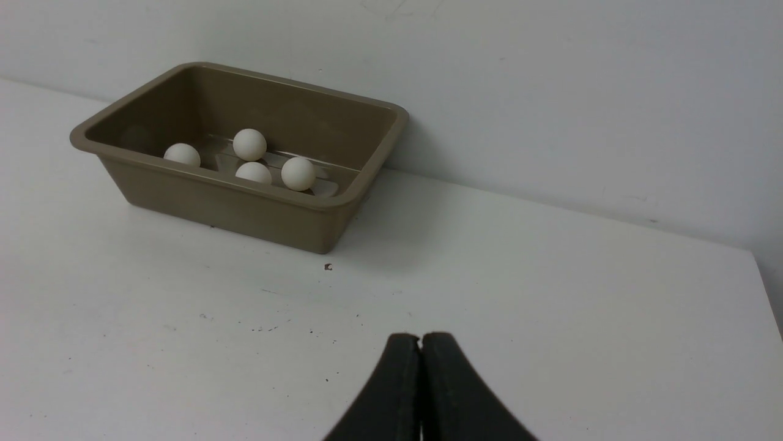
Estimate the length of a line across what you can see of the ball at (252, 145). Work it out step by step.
Actual span ≈ 3.9 cm
Edges: (233, 145), (266, 145)
Apparent span = 266 − 233 = 33 px
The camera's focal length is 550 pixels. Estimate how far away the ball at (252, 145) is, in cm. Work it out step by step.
Depth = focal length × actual span ÷ apparent span = 550 × 3.9 ÷ 33 = 65.0 cm
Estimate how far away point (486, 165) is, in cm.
68.9
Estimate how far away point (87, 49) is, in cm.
75.0
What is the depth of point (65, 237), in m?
0.568
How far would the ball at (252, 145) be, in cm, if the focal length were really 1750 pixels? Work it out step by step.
Depth = focal length × actual span ÷ apparent span = 1750 × 3.9 ÷ 33 = 206.8 cm
